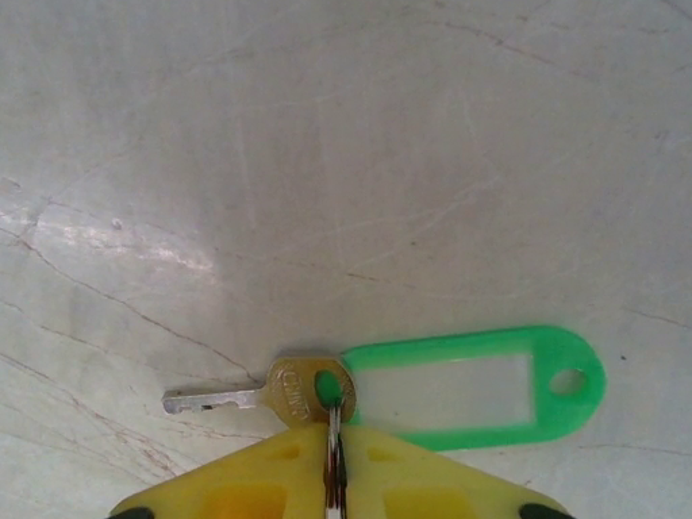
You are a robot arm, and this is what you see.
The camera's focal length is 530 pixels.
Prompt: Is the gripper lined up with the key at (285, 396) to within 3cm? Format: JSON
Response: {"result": true}

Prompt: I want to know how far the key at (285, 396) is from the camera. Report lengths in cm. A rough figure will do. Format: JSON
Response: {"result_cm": 9}

